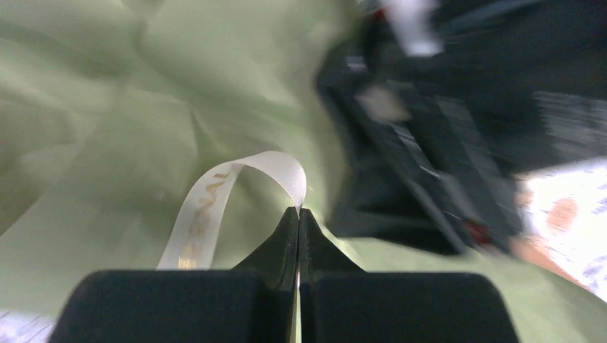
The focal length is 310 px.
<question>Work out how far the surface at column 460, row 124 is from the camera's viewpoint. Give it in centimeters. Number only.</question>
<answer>9.2</answer>
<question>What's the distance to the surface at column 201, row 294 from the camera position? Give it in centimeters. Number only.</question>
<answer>3.2</answer>
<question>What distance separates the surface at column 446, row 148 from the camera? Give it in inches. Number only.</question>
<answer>3.9</answer>
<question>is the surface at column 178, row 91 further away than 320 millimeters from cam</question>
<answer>No</answer>
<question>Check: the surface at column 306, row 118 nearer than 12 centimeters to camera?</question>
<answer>No</answer>
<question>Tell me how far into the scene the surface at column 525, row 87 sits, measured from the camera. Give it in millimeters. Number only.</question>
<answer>80</answer>
